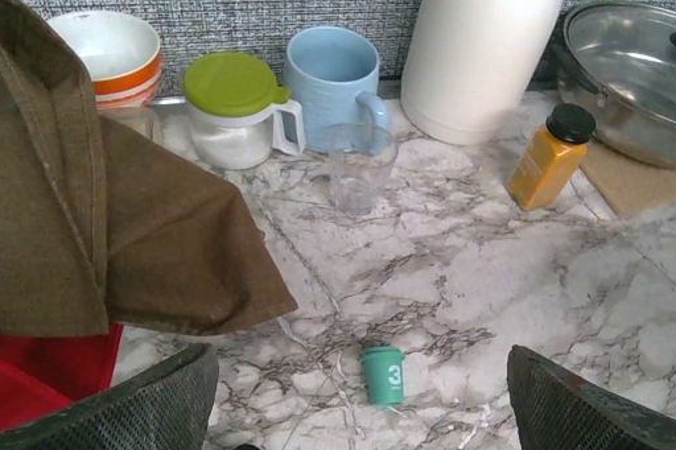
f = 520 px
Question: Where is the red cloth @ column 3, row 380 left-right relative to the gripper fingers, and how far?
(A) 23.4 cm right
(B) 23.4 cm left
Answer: B

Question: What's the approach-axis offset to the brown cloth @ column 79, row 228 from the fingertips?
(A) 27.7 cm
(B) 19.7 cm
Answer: B

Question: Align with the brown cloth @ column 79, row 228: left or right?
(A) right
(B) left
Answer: B

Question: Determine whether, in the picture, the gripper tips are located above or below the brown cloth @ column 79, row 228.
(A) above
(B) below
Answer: B

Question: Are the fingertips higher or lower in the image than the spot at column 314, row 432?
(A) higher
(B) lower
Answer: A

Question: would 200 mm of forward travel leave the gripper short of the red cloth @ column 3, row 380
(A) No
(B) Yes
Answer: A

